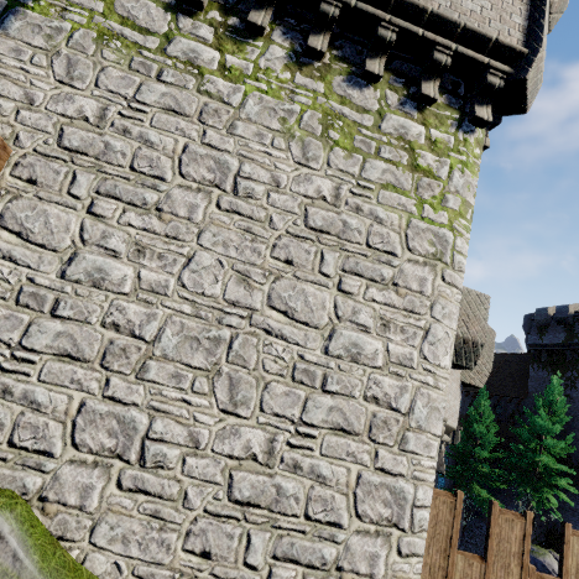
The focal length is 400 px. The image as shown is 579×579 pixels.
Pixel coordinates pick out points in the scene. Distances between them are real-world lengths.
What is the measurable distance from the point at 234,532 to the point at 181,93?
227 inches

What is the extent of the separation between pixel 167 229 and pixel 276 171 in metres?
1.80

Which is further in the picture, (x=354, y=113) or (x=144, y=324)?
(x=354, y=113)

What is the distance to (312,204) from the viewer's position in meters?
5.74

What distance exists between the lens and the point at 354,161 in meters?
6.06

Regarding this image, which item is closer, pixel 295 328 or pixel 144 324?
pixel 144 324

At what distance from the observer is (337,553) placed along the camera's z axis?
5.10 m

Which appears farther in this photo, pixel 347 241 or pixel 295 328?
pixel 347 241

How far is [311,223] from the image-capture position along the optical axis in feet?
18.7

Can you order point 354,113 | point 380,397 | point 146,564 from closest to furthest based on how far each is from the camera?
point 146,564
point 380,397
point 354,113

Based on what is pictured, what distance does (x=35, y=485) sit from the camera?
425 cm

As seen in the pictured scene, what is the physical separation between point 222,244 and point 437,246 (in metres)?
3.28

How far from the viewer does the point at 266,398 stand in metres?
5.13

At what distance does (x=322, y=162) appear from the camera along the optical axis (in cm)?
590

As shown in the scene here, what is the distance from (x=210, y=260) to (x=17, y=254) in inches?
92.7

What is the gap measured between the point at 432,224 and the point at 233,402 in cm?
397

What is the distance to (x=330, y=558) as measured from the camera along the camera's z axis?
16.7 feet

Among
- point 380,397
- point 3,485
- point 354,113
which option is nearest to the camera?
point 3,485

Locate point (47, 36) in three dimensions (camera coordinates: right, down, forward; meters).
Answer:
(-3.39, -3.56, 4.98)

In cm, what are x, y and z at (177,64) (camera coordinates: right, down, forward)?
(-166, -333, 548)

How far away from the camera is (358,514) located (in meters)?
5.25

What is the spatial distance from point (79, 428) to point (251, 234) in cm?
316

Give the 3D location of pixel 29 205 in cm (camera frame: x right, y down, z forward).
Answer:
(-328, -105, 462)
